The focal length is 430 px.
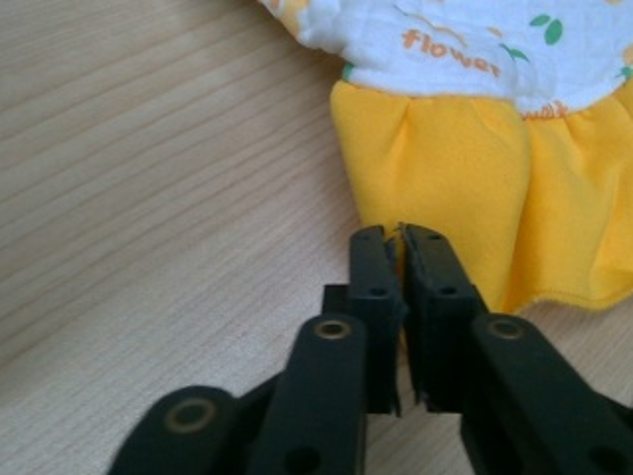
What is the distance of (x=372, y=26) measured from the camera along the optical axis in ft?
0.39

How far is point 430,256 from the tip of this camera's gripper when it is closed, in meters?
0.03

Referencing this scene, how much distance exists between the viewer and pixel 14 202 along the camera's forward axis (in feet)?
0.43

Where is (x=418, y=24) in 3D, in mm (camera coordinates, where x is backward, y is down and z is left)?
(-128, -65, -31)

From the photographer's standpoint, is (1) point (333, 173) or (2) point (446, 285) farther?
(1) point (333, 173)

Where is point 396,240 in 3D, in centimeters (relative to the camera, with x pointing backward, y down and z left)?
(-10.3, 0.1, -2.0)

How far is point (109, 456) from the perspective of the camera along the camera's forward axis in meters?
0.11

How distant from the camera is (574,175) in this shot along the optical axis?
13.1 centimetres

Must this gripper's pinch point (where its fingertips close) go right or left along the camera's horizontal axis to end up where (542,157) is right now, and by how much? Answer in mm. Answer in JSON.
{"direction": "right", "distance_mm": 51}

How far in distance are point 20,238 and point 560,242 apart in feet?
0.49

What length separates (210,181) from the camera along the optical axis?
0.451ft

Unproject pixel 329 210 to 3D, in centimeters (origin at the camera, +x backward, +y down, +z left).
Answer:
(-13.5, -0.8, -0.4)

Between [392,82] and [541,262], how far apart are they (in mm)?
63

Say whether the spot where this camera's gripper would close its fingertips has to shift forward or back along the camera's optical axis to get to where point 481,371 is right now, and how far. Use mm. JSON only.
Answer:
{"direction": "back", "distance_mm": 47}

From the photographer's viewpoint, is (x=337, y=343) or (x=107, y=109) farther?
(x=107, y=109)

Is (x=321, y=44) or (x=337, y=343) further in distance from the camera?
(x=321, y=44)

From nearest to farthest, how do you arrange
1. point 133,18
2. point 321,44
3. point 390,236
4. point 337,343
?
point 337,343
point 390,236
point 321,44
point 133,18

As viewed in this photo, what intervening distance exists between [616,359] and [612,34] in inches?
4.75

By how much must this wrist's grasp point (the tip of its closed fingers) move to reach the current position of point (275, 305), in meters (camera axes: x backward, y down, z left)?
(-0.010, 0.012, 0.030)

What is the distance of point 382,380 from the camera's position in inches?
3.02

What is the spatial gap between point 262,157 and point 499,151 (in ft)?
0.24

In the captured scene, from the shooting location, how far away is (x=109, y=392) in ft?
0.37

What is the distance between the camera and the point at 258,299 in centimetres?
12.3

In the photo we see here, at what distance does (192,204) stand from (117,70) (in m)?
0.06

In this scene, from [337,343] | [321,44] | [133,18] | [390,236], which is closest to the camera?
[337,343]

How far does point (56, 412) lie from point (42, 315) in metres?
0.03

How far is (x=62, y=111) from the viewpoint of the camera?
0.479 ft
